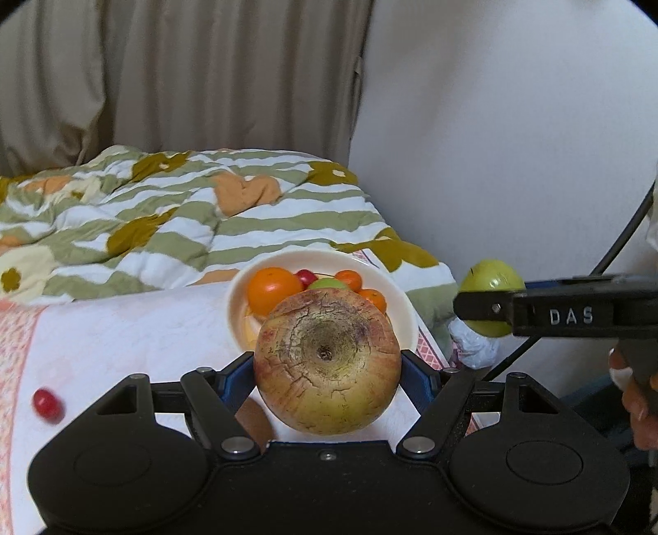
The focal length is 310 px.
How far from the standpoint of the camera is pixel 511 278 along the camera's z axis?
0.576ft

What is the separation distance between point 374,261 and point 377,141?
868 millimetres

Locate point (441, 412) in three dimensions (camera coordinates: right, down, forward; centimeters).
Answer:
(3.1, 3.5, 7.6)

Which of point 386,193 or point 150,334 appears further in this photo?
point 386,193

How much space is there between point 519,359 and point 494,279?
65.2cm

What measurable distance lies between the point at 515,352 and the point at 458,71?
2.520 feet

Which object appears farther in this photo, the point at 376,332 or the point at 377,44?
the point at 377,44

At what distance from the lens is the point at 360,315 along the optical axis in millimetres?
131

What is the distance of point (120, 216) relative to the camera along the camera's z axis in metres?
0.716

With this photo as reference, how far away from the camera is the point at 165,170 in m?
0.967

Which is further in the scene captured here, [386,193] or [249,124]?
[249,124]

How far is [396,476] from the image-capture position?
0.052m

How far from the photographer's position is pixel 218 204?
77.5 centimetres

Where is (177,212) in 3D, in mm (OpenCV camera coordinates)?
(-382, -187, 695)

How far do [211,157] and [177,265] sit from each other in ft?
2.197

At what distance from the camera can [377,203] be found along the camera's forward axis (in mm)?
1202

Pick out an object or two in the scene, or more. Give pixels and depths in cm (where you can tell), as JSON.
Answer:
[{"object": "small red fruit", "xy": [47, 406]}, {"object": "reddish-yellow apple", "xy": [327, 363], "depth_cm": 12.0}, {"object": "cream bowl", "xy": [394, 283]}, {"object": "green apple", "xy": [489, 280], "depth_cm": 17.8}]

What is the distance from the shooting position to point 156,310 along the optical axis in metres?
0.307
